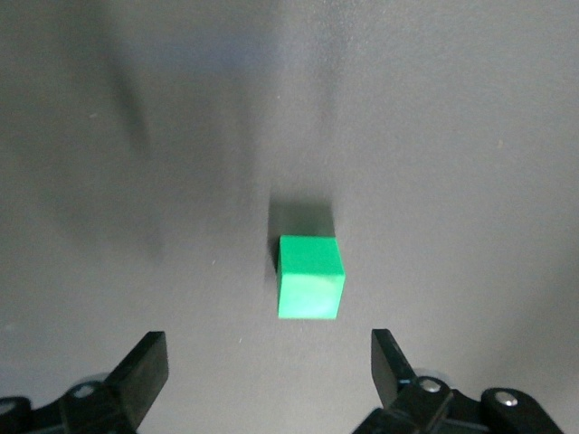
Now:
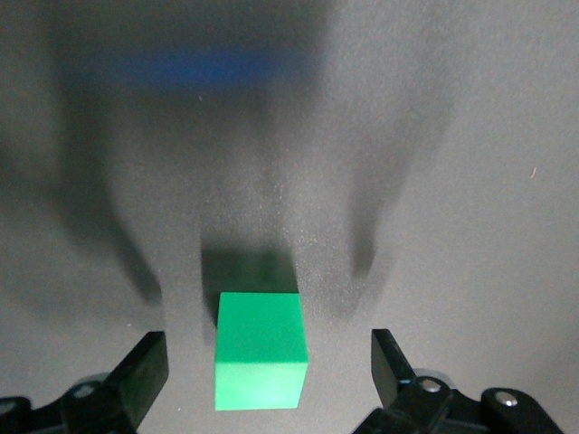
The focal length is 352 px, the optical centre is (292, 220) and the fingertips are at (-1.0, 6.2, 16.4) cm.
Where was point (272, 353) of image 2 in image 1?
[320, 270]
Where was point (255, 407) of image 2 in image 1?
[306, 316]
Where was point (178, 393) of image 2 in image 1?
[241, 325]
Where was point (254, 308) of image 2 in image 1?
[305, 246]
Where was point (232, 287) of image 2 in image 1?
[289, 231]
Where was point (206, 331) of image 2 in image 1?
[267, 270]
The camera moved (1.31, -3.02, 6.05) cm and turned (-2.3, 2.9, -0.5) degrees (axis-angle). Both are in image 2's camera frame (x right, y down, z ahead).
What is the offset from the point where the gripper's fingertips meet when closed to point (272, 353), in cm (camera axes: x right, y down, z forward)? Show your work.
Same point in image 1: (320, 270)
Lens distortion: small
Corrected for the turn = (320, 270) rotated by (2.3, -2.9, 0.5) degrees = (302, 256)
Parallax in y = 256 - 353 = -97 px
Pixels from centre = 256 - 220 = 36 px
Depth = (focal length * move down - pixels from centre * move ahead) / parallax = (352 * (-3.02) - 36 * 6.05) / (-97) = (-1063.04 - 217.8) / (-97) = -1280.84 / (-97) = 13.2 cm
Right of the camera = (x - centre x) * depth / focal length = (272 - 292) * 13.2 / 352 = -0.8 cm
Down from the camera = (y - centre y) * depth / focal length = (353 - 220) * 13.2 / 352 = 5.0 cm
From the fingertips = (right, down, depth) - fingertips = (-0.8, 5.0, 13.2) - (-1.0, 6.2, 16.4) = (0.2, -1.2, -3.2) cm
Between the fingers? maybe
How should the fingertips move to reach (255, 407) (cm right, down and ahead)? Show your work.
Same point in image 1: (306, 316)
Lens distortion: small
Corrected for the turn = (306, 316) rotated by (2.3, -2.9, 0.5) degrees = (287, 301)
Parallax in y = 301 - 407 = -106 px
Pixels from centre = 301 - 220 = 81 px
Depth = (focal length * move down - pixels from centre * move ahead) / parallax = (352 * (-3.02) - 81 * 6.05) / (-106) = (-1063.04 - 490.05) / (-106) = -1553.09 / (-106) = 14.7 cm
Right of the camera = (x - centre x) * depth / focal length = (255 - 292) * 14.7 / 352 = -1.5 cm
Down from the camera = (y - centre y) * depth / focal length = (407 - 220) * 14.7 / 352 = 7.8 cm
From the fingertips = (right, down, depth) - fingertips = (-1.5, 7.8, 14.7) - (-1.0, 6.2, 16.4) = (-0.5, 1.6, -1.7) cm
Between the fingers? maybe
